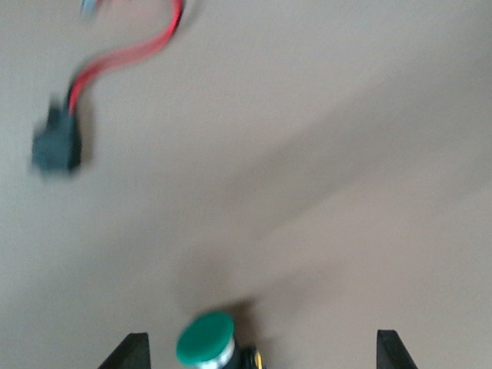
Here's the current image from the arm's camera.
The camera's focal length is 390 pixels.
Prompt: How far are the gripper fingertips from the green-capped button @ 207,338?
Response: Approximately 8.2 cm

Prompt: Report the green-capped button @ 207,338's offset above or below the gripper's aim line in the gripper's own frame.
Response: Down by 3.1 cm

